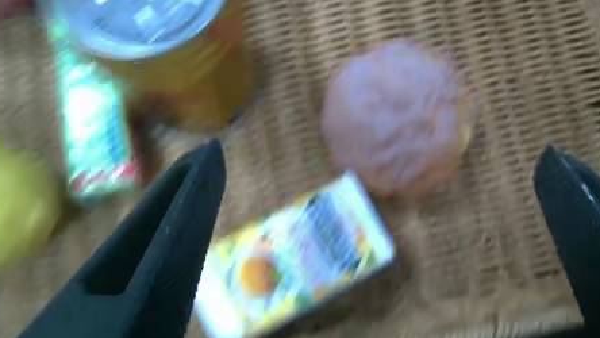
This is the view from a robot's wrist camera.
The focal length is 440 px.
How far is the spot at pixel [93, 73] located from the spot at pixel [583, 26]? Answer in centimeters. About 27.5 cm.
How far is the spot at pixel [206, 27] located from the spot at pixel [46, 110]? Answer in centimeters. About 13.7 cm.
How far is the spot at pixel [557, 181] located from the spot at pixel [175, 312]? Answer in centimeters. About 9.7 cm.
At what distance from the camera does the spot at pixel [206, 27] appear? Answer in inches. About 6.0 in.
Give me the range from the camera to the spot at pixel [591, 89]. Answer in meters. About 0.244 m.
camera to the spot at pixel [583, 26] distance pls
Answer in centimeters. About 25.2 cm.
